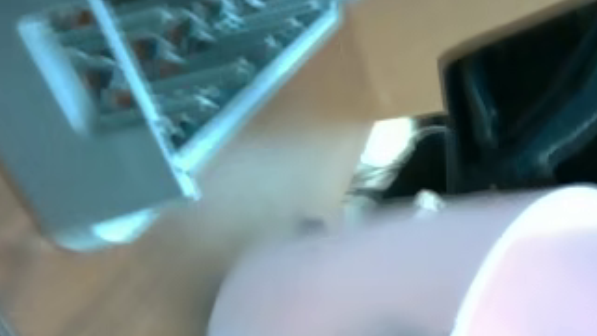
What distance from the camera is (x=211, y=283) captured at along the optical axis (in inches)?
19.94

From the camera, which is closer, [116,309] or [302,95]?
[116,309]

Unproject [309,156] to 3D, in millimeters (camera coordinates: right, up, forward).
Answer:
(15, 13, 708)

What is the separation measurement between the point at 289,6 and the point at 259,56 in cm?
10.2

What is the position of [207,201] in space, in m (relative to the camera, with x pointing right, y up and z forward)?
(-0.073, -0.028, 0.519)

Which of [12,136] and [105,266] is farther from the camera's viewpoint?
[105,266]

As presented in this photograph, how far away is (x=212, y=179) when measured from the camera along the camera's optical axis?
53.1cm

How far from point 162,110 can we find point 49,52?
4.63 inches

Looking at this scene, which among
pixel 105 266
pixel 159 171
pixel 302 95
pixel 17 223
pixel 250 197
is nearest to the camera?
pixel 159 171

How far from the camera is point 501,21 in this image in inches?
31.95

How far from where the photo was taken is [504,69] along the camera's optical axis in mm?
154

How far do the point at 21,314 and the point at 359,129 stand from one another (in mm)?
579

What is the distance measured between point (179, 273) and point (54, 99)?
189mm

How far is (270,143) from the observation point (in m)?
0.631

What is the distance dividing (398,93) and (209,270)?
51.6 centimetres

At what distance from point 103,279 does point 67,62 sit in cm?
15.0

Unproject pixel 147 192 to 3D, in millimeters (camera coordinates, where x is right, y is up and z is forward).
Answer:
(-78, -13, 338)

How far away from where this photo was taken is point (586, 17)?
0.462ft

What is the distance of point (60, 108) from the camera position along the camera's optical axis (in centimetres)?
32.8

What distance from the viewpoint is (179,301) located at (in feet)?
1.538

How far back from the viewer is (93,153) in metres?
0.336

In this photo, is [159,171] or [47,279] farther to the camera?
[47,279]

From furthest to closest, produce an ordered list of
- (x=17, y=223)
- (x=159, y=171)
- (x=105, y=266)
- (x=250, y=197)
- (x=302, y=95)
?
(x=302, y=95)
(x=250, y=197)
(x=105, y=266)
(x=17, y=223)
(x=159, y=171)
